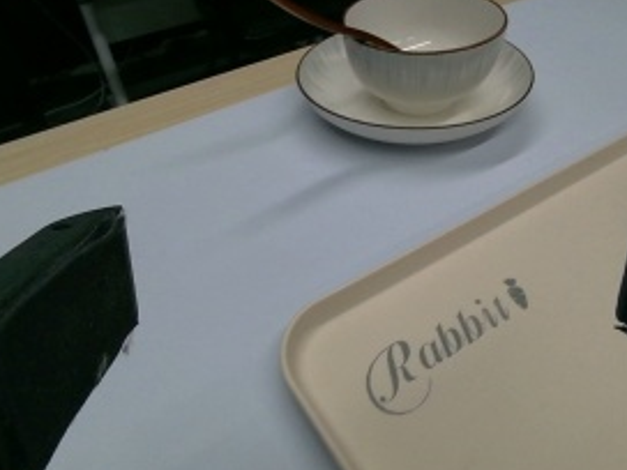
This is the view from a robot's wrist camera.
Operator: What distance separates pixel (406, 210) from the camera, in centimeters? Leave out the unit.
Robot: 31.2
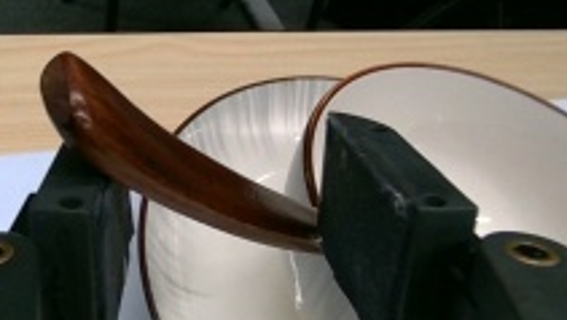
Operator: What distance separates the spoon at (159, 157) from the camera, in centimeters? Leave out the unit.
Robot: 7.6
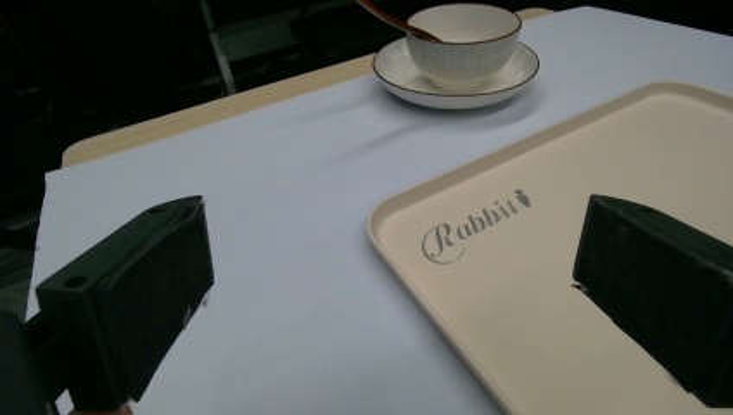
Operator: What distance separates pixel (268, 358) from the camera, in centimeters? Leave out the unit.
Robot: 21.2
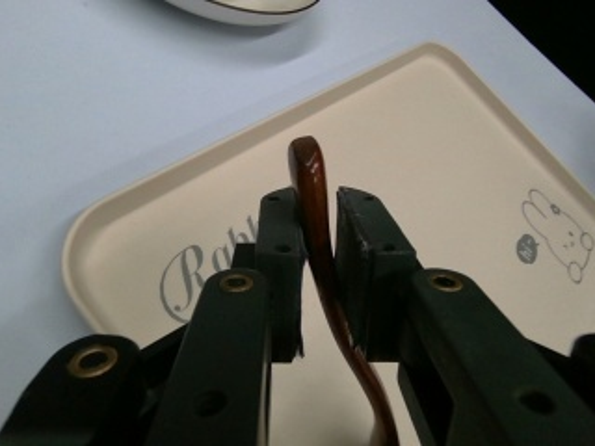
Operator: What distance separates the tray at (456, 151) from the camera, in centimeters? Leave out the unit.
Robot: 33.0
